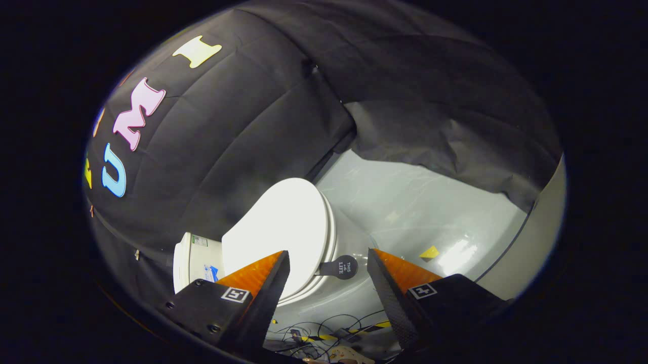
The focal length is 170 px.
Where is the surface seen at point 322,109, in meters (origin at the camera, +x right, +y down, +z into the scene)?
(-0.032, -0.443, 0.728)

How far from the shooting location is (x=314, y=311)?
460mm

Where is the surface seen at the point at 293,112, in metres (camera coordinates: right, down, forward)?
(-0.158, -0.392, 0.659)

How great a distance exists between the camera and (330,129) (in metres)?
0.832

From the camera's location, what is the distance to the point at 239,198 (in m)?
0.781

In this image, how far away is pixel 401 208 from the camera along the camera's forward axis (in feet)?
1.849

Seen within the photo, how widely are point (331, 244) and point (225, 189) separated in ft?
2.289

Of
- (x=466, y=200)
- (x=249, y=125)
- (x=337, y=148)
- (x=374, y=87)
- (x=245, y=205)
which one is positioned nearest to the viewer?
(x=466, y=200)

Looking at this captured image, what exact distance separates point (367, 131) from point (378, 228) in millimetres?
569

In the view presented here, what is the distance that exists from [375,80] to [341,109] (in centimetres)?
33.1

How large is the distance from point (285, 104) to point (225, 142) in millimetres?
318

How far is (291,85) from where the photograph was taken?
569 millimetres

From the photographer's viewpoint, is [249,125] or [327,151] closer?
[249,125]

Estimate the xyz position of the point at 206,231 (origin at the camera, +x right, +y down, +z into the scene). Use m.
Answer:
(-0.741, 0.300, 0.777)

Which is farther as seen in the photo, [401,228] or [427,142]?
[427,142]

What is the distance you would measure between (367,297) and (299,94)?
37.05 inches

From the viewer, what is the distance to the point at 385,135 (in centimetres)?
75.0

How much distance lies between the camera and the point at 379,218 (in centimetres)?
58.9

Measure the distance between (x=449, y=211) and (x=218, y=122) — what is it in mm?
945

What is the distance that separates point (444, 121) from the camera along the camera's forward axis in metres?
0.457

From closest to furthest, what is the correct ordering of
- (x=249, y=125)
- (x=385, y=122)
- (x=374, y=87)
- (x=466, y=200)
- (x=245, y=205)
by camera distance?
(x=466, y=200), (x=374, y=87), (x=249, y=125), (x=385, y=122), (x=245, y=205)

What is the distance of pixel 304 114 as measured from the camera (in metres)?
0.690

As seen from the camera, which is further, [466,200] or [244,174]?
[244,174]
